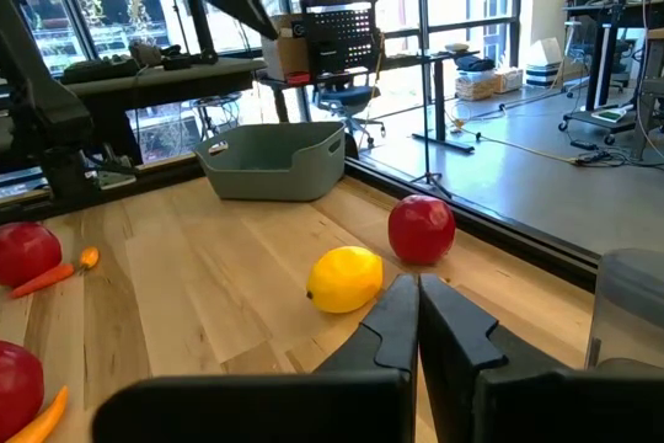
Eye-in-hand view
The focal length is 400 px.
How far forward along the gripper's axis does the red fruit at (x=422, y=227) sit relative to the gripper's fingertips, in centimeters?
About 24.7 centimeters.
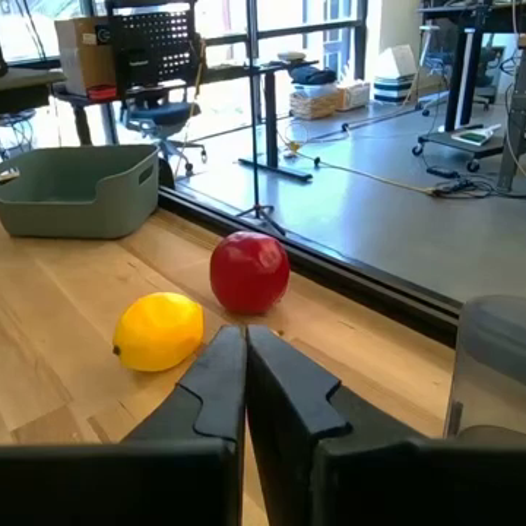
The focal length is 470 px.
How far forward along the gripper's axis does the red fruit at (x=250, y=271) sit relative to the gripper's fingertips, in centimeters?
About 24.6 centimeters.
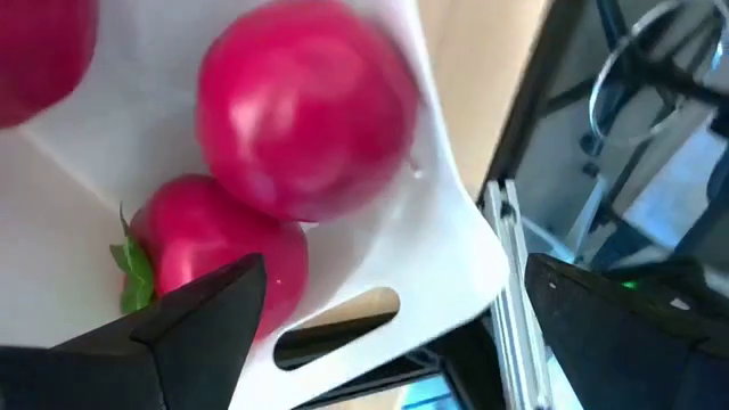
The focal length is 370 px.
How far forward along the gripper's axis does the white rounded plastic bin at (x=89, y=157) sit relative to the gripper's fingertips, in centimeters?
About 4.4 centimeters.
